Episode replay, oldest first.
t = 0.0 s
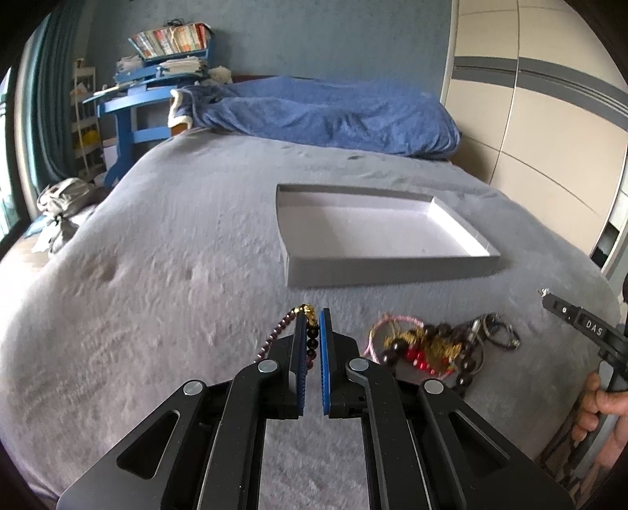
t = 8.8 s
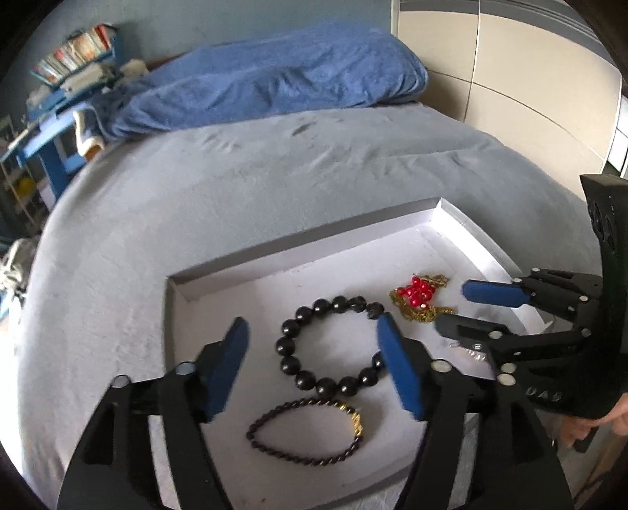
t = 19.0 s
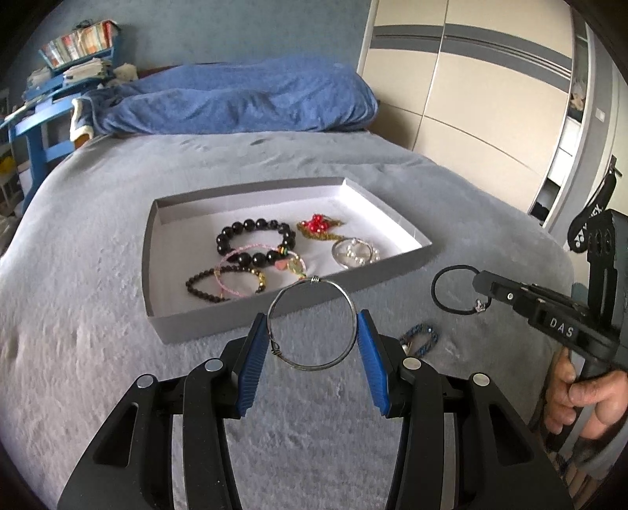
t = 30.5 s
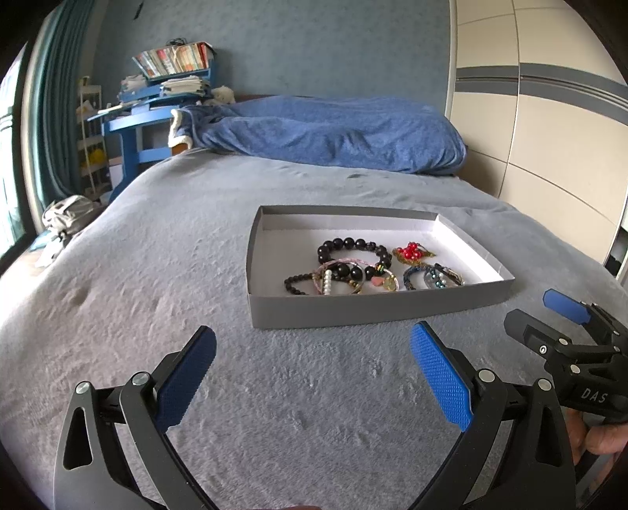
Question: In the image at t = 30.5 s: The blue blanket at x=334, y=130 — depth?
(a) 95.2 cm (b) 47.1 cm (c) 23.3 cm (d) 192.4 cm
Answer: a

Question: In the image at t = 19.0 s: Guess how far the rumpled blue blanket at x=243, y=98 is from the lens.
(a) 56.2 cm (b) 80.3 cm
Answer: b

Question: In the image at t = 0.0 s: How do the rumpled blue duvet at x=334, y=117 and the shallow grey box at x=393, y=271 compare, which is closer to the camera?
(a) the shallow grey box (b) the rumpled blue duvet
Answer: a

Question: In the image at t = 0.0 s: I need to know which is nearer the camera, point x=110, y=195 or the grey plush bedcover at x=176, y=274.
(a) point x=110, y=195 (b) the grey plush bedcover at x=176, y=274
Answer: b

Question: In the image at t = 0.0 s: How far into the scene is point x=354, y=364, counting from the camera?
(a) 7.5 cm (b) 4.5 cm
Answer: a

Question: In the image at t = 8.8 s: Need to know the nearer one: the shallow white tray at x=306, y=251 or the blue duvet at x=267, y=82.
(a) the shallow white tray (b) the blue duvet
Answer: a

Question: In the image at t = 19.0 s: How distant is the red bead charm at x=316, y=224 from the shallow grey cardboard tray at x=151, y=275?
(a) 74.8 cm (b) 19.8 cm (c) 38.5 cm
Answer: b

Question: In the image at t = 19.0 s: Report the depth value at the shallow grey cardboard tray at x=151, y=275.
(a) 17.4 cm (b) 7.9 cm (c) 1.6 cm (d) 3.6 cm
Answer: a

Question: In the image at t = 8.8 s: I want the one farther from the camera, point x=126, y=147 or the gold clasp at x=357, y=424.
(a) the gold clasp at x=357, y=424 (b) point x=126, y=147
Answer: b

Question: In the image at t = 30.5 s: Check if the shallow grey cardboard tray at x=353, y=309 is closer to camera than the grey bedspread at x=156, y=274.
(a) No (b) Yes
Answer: b

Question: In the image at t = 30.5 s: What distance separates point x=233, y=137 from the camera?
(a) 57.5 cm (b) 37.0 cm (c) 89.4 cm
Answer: c

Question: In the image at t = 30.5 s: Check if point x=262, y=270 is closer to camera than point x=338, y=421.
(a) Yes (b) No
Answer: b

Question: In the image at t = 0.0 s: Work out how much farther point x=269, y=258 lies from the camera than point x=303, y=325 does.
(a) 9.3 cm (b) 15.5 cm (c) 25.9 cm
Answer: b

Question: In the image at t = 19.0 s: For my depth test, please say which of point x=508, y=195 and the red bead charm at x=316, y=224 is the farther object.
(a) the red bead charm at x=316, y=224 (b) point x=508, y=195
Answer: b

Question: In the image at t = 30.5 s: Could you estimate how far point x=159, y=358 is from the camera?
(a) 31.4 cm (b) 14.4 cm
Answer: b

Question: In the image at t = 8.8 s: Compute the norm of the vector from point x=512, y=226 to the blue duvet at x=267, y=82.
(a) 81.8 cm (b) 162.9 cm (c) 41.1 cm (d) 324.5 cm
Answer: a

